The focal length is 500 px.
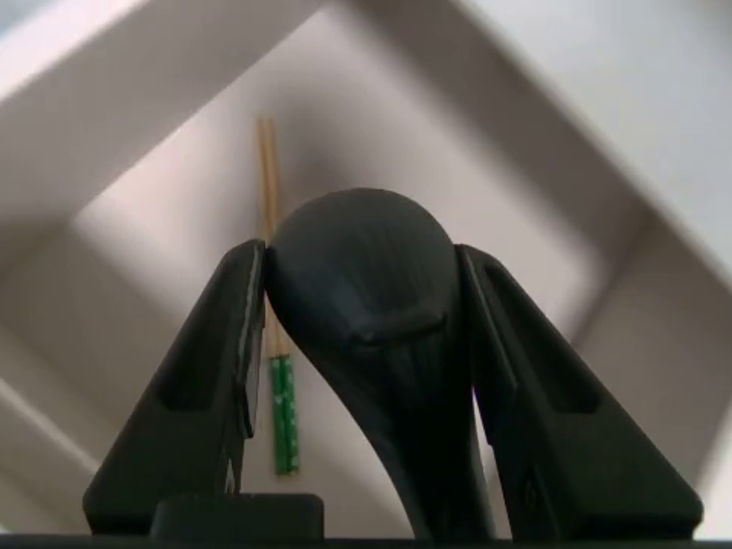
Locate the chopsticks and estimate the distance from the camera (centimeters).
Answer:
[270,199], 31.8 centimeters

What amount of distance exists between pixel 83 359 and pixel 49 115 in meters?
0.15

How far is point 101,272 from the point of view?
0.926 ft

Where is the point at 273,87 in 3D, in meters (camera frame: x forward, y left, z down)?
(0.329, 0.063, -0.126)

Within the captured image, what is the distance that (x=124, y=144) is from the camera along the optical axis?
0.26m

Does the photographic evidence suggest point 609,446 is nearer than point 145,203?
Yes

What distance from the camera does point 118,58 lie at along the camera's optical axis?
0.626 ft

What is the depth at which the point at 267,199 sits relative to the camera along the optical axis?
1.045 feet

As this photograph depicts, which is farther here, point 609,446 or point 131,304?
point 131,304

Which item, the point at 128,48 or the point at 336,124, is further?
the point at 336,124

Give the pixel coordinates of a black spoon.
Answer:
[365,290]

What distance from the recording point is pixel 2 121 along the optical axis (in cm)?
16.3

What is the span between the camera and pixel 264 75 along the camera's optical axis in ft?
1.08

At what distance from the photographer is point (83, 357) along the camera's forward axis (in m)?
0.27

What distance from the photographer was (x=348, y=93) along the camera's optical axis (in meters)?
0.34

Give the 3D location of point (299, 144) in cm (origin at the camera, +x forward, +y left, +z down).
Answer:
(33.2, 4.5, -8.8)

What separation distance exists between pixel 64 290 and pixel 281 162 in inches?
6.08

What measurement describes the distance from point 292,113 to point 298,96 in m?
0.01

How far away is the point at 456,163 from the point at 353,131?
78 millimetres
